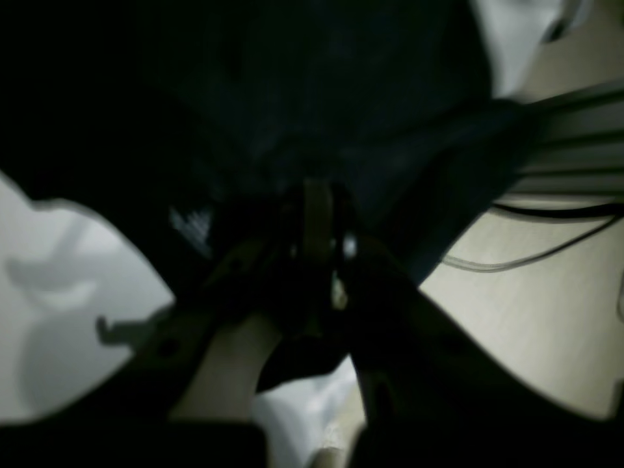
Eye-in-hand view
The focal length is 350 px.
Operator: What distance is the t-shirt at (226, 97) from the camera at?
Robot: around 7.4 in
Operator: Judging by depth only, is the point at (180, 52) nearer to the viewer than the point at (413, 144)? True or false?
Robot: true
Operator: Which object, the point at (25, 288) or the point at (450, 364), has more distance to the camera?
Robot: the point at (25, 288)
